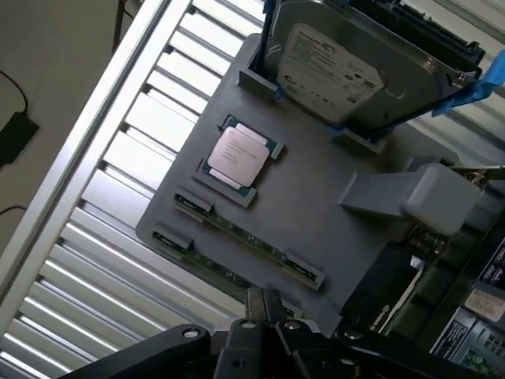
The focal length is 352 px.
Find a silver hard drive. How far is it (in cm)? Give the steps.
Pixel: (342, 63)
Endpoints: (276, 4), (435, 103)
Span in pixels = √((435 - 276)² + (103 - 4)²) = 187 px
Actual span ≈ 9.9 cm
Distance = focal length · actual span / span in pixels = 352 · 9.9 / 187 = 18.6 cm
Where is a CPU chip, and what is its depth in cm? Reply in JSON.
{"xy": [240, 153], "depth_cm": 29.3}
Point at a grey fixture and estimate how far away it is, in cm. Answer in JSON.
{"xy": [306, 207], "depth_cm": 30.8}
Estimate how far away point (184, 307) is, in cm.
32.5
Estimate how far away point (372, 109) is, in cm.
23.1
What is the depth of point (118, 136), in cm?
31.6
